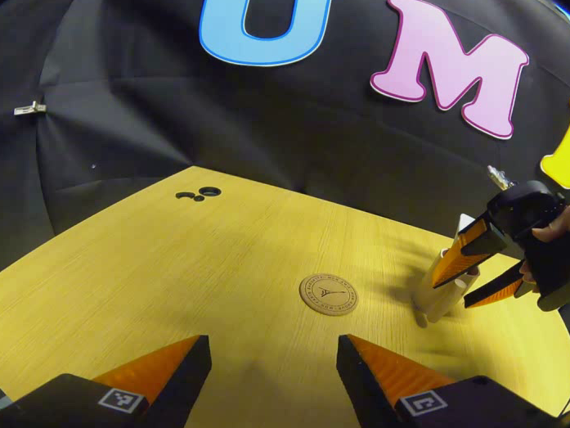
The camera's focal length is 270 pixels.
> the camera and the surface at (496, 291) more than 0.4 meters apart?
no
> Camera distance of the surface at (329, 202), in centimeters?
Roughly 66.6 centimeters.
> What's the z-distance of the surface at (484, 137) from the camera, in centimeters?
Around 45.2 centimeters.
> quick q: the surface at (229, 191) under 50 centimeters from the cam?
no
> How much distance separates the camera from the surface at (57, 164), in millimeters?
It's about 505 millimeters away.
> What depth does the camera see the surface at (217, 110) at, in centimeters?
I'd estimate 58.3 centimeters.
